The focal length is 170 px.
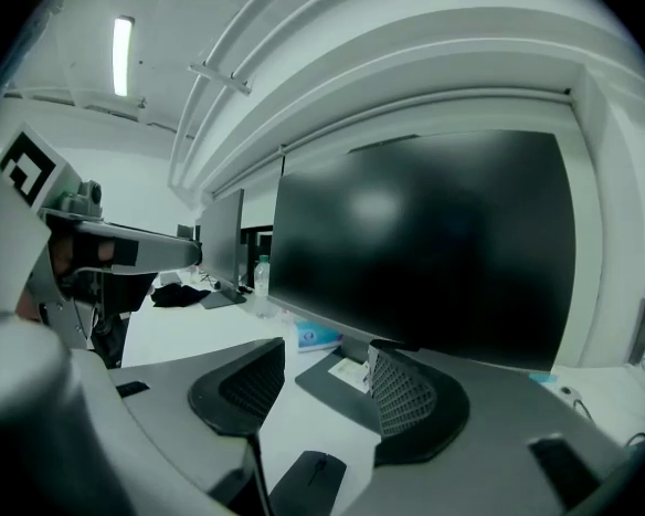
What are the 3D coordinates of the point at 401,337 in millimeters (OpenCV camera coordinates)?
(106, 108, 201)

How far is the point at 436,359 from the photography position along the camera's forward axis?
16.8cm

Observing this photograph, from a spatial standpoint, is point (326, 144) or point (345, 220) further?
point (326, 144)

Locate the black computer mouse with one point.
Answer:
[303, 490]

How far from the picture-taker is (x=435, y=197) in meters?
0.18

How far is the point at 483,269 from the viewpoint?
0.468 feet

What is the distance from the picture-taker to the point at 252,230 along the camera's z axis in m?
1.43

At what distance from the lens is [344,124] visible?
77.0cm

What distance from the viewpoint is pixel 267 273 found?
53.2cm

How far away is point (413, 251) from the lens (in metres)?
0.20

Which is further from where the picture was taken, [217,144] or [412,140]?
[217,144]

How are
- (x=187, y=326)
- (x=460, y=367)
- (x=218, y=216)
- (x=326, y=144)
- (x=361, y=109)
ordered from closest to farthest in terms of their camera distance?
(x=460, y=367)
(x=187, y=326)
(x=218, y=216)
(x=361, y=109)
(x=326, y=144)

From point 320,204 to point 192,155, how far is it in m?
2.10

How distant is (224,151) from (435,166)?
1.93 metres

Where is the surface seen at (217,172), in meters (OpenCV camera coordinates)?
(-1.176, -0.942, 1.568)

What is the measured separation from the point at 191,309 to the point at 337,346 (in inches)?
21.85

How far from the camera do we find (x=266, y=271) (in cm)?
53.0

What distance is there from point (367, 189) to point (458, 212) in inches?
5.21
